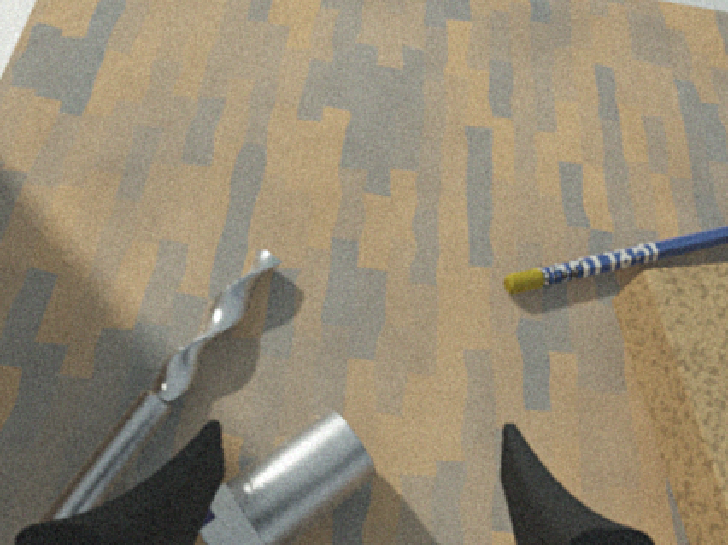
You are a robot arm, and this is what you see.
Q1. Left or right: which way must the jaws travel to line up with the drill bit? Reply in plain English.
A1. Left, I think.

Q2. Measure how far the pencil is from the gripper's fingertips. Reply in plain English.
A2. I'd put it at 6.0 inches.

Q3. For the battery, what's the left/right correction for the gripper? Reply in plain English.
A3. From here, 0.9 inches to the left.

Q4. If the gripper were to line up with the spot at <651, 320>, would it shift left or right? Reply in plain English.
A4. Right!

